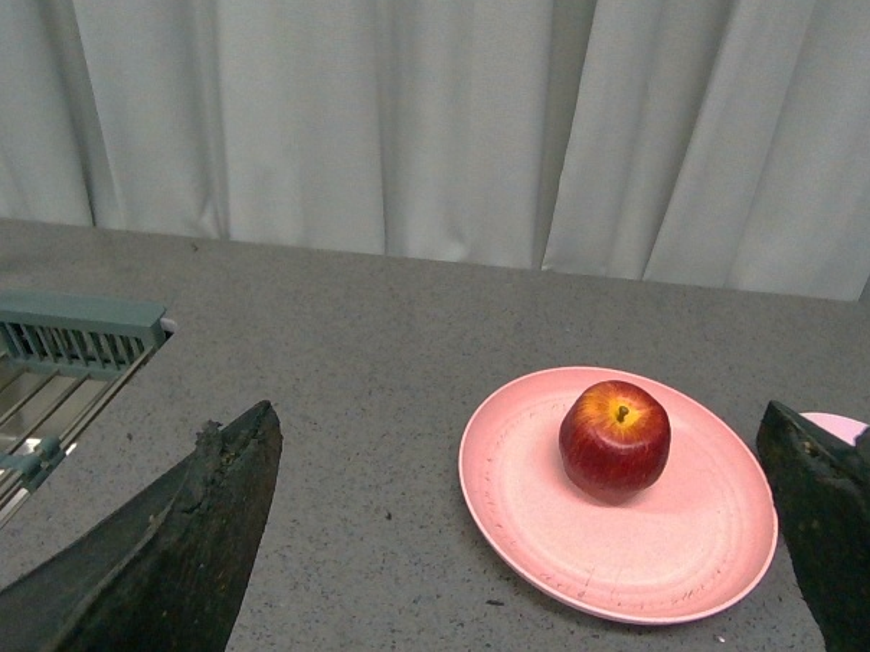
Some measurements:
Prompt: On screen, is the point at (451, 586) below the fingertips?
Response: Yes.

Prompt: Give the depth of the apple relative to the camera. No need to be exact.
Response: Its depth is about 39cm.

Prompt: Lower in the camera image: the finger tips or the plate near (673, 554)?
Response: The plate near (673, 554) is lower in the camera image.

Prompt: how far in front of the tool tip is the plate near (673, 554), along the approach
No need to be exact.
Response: 18cm or so.

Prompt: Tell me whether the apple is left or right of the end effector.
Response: The answer is right.

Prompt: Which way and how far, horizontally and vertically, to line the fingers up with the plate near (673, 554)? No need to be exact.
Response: Jog 14cm right and 27cm down.

